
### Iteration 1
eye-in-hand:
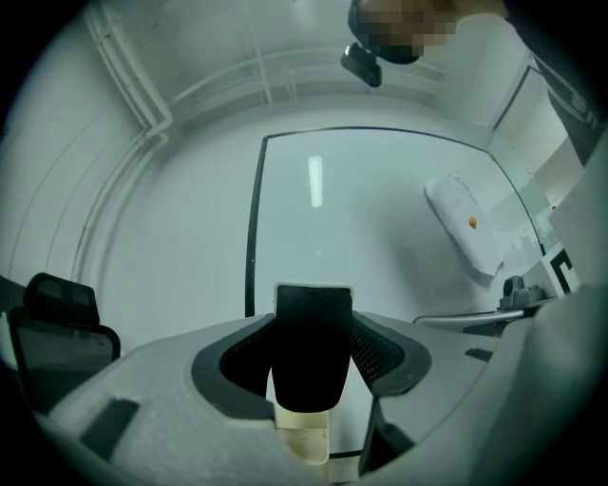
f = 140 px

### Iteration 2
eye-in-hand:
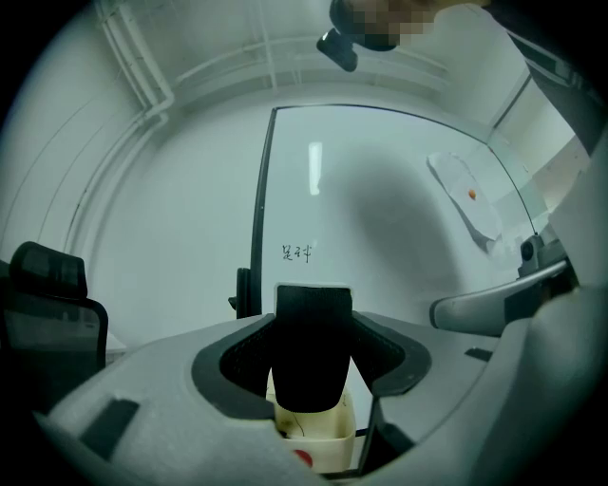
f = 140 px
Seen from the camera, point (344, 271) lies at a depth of 21.8cm.
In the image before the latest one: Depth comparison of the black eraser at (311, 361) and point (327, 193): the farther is point (327, 193).
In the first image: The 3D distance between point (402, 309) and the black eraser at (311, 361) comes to 21.3cm.
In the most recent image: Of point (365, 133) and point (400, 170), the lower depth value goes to point (400, 170).
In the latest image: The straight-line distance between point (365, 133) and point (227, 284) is 49.6cm.
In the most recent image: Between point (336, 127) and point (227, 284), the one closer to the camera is point (227, 284).
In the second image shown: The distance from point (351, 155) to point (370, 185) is 9.7cm.
